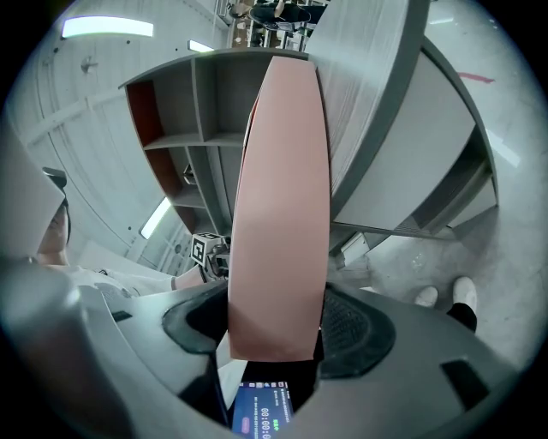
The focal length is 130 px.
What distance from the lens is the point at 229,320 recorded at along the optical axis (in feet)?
0.21

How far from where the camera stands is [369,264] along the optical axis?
0.79 m

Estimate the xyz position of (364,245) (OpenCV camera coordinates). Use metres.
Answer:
(0.437, 0.132, 0.547)

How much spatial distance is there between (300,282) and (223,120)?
0.55m

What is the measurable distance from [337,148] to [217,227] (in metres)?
0.79

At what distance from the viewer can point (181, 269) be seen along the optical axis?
3.00 metres

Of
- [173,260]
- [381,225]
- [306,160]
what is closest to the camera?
[306,160]

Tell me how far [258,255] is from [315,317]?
54 mm

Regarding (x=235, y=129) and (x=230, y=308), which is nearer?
(x=230, y=308)

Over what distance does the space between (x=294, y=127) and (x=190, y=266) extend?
14.043 feet

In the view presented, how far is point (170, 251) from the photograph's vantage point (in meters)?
2.63

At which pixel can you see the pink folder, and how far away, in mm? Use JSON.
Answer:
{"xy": [278, 214], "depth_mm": 73}

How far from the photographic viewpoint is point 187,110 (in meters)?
0.35

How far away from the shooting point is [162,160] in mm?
452

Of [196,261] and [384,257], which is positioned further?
[384,257]

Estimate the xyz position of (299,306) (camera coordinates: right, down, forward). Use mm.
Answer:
(15, 52, 67)

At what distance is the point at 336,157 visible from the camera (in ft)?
0.24

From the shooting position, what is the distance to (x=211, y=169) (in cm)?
55.0
